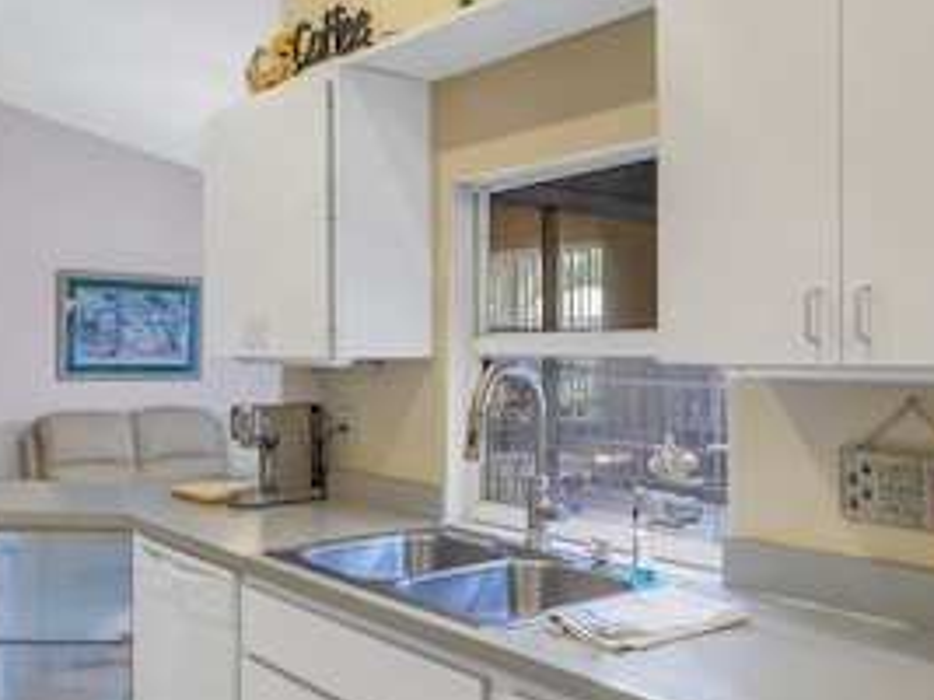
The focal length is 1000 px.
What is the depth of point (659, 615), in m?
1.655
